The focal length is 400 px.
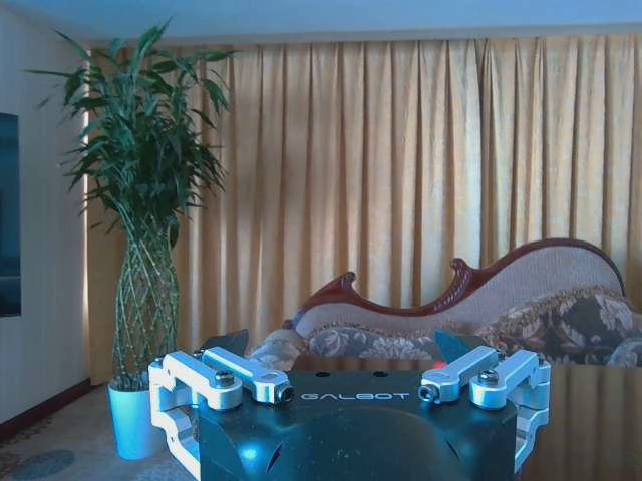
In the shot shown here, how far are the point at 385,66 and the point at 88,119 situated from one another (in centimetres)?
196.1

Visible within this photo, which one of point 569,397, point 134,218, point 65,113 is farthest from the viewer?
point 65,113

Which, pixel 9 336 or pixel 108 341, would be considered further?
pixel 108 341

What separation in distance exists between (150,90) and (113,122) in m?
0.308

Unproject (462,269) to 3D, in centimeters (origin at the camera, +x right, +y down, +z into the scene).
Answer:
(72.0, 11.9, 202.3)

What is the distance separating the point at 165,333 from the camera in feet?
6.608

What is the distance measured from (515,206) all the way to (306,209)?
1.355 metres

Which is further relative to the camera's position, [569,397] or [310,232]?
[310,232]

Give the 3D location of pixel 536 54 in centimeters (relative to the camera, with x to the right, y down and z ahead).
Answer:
(136.7, -122.7, 250.6)

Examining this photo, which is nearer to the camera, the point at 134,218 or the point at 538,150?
the point at 134,218

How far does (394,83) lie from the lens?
2.549 metres

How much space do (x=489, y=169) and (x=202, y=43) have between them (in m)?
2.033

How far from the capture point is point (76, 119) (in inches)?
100.76

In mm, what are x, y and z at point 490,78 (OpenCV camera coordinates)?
(1072, -1073, 2511)

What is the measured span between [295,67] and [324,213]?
3.227 feet

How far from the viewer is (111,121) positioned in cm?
186.8

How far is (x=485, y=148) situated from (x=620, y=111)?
2.845 ft

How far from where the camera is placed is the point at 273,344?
172.9cm

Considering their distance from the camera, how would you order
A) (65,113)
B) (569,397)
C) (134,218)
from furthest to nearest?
(65,113), (134,218), (569,397)

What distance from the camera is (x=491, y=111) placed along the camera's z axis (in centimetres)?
251.9

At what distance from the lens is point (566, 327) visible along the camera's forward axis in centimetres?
168.9

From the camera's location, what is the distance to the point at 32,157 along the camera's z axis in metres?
2.239

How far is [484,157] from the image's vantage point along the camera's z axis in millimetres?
2511
